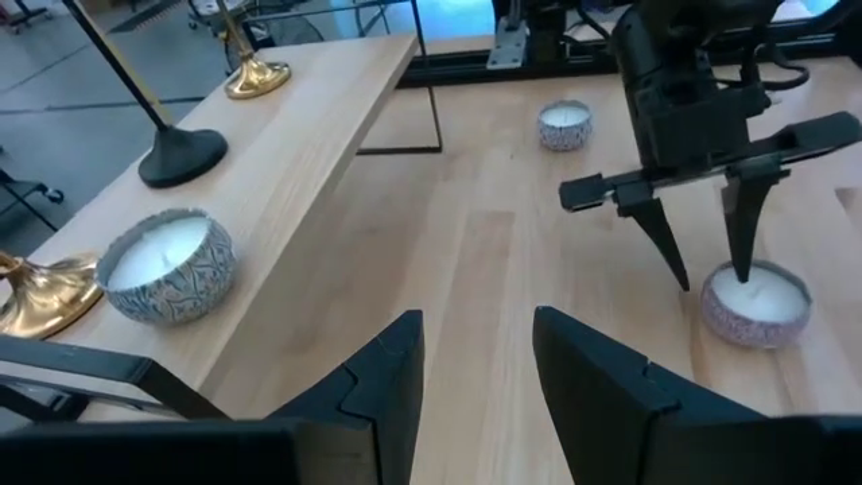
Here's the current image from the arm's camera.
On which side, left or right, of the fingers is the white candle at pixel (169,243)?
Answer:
left
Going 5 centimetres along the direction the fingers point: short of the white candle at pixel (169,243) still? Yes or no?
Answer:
yes
